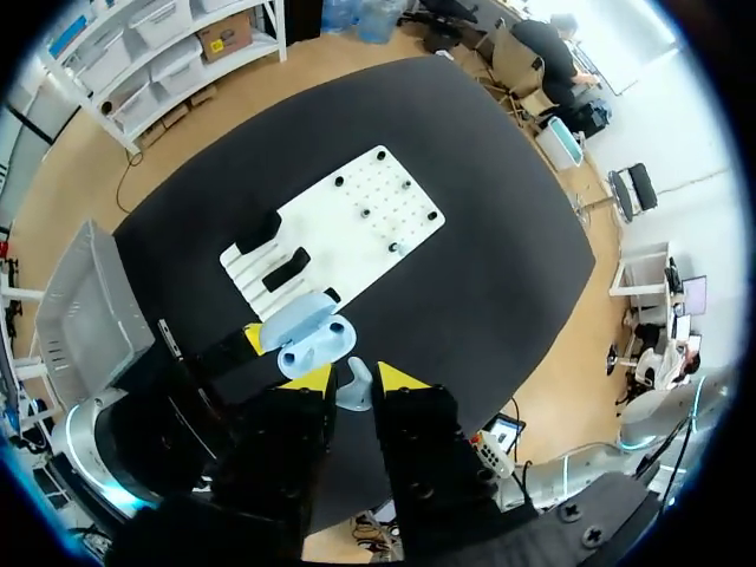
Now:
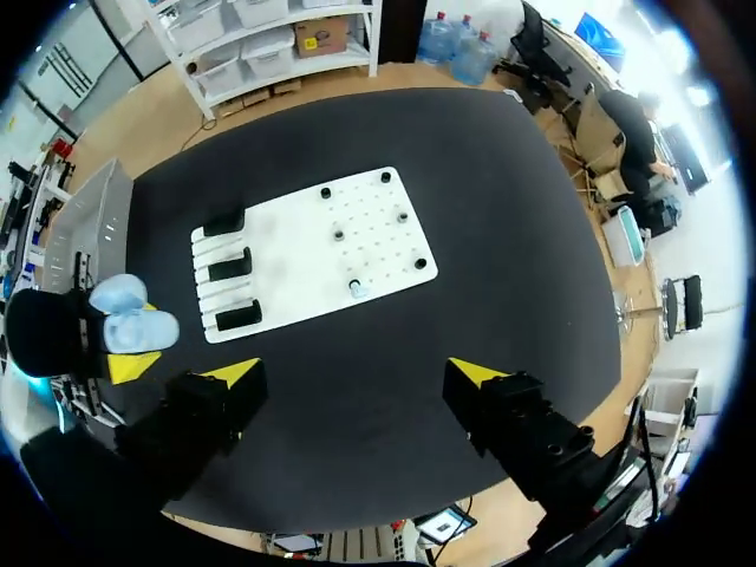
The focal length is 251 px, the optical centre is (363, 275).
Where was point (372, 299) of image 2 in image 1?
[408, 253]
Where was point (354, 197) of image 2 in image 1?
[363, 178]
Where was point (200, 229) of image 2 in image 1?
[231, 250]
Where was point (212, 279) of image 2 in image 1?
[270, 290]
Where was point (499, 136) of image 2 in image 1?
[447, 97]
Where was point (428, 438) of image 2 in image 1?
[482, 345]
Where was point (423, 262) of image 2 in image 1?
[434, 214]
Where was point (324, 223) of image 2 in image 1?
[347, 207]
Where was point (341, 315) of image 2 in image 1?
[391, 275]
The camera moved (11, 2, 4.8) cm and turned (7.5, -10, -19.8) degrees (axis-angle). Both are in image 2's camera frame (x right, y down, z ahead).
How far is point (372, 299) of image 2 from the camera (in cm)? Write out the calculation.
Match in image 1: (408, 253)
Lens distortion: small
Corrected for the turn = (408, 253) rotated by (-7.5, 10, 19.8) degrees = (454, 310)
Parallax in x = 454 - 372 = 82 px
Pixels from centre = 454 - 363 = 91 px
Depth = (focal length × move right - pixels from centre × move ahead) / parallax = (251 × 11 - 91 × 4.8) / 82 = (2761 - 436.8) / 82 = 2324.2 / 82 = 28.3 cm
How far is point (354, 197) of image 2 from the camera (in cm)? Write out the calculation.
Match in image 1: (363, 178)
Lens distortion: small
Corrected for the turn = (363, 178) rotated by (-7.5, 10, 19.8) degrees = (433, 225)
Parallax in x = 433 - 354 = 79 px
Pixels from centre = 433 - 363 = 70 px
Depth = (focal length × move right - pixels from centre × move ahead) / parallax = (251 × 11 - 70 × 4.8) / 79 = (2761 - 336) / 79 = 2425 / 79 = 30.7 cm
